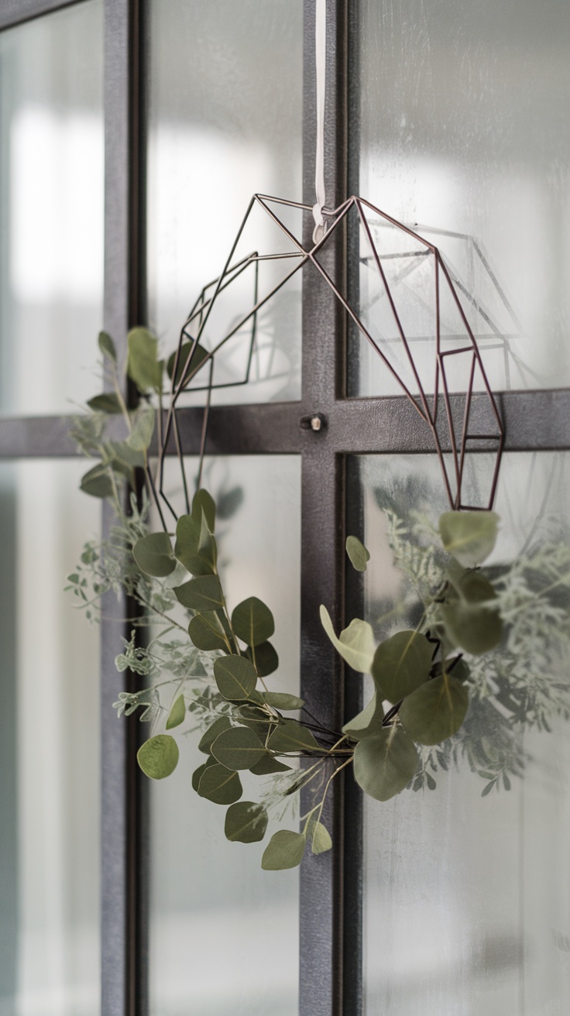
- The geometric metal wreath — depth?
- About 1105 millimetres.
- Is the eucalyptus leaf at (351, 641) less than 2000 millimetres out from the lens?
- yes
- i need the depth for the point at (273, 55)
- It's about 1199 millimetres away.
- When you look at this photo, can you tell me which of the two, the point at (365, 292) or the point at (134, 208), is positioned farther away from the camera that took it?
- My answer is the point at (134, 208).
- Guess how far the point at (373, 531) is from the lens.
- Roughly 1116 millimetres from the viewpoint.
